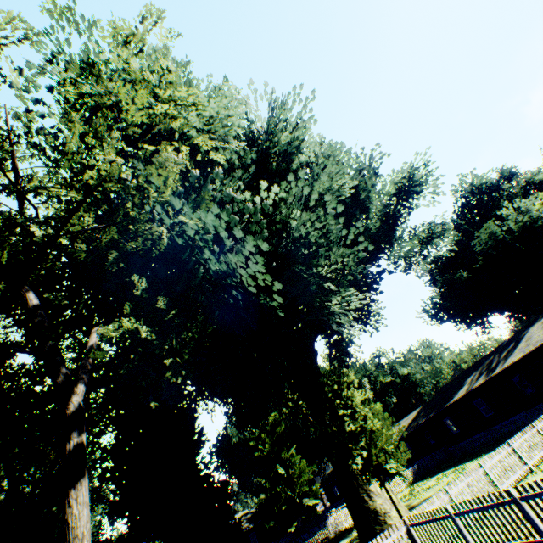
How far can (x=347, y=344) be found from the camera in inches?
1304

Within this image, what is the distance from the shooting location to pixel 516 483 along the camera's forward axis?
12.2 metres

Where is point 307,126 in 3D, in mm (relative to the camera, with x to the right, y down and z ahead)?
(2745, -11014, 20672)

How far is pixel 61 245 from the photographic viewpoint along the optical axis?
8.17 m

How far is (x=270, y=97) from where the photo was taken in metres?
24.8

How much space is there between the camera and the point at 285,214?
651 inches

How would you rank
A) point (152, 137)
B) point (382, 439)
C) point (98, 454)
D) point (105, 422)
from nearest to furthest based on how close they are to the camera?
1. point (382, 439)
2. point (152, 137)
3. point (105, 422)
4. point (98, 454)

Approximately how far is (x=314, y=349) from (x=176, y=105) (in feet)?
63.4

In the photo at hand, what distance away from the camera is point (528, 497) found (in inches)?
260

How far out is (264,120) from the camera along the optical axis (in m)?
26.6

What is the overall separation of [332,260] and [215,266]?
7139 mm

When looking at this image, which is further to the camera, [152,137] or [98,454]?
[98,454]

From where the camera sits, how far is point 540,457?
13.2 m

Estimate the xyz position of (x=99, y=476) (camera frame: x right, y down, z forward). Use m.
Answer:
(-9.92, 11.83, 15.68)

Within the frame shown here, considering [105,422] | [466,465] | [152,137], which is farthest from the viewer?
[466,465]

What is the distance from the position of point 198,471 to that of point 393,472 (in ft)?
54.8

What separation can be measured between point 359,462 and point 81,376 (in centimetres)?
1211

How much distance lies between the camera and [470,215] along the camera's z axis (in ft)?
146

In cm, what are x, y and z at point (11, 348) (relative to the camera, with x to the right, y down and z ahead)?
(-816, 241, 852)

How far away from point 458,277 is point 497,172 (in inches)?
726

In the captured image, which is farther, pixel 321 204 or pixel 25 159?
pixel 321 204

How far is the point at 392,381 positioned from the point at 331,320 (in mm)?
49770

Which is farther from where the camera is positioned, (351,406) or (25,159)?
(351,406)
